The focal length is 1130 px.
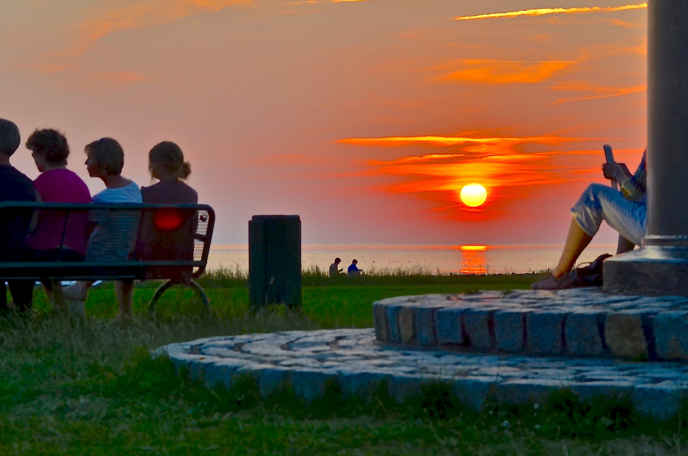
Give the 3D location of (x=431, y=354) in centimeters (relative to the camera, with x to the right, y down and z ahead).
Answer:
(49, 71, 635)

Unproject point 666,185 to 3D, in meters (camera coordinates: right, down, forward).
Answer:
(2.00, -0.27, 7.04)

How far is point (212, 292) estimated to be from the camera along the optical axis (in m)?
13.7

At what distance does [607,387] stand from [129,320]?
4682 mm

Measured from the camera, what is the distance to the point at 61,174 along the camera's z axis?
913 centimetres

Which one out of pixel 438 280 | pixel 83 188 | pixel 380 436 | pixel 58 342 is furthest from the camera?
pixel 438 280

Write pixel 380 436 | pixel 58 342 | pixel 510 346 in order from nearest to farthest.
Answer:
pixel 380 436 < pixel 510 346 < pixel 58 342

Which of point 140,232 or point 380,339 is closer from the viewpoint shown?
point 380,339

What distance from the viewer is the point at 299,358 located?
6.18 m

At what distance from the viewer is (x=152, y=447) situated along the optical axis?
14.7 ft

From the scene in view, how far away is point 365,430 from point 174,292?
6499 mm

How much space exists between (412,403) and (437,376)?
195 mm

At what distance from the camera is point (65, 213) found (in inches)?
318

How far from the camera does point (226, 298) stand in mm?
10945

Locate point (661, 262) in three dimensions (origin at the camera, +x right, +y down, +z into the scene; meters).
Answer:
(1.94, 0.21, 6.96)

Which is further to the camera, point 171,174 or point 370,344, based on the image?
point 171,174

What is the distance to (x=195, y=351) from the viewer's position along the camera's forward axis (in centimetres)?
660

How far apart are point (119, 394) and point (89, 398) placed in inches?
7.4

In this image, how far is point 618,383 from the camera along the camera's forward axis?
492 centimetres

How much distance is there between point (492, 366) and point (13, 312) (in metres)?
4.21

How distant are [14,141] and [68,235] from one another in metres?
0.96

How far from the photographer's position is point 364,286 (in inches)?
696

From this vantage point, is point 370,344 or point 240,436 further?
point 370,344
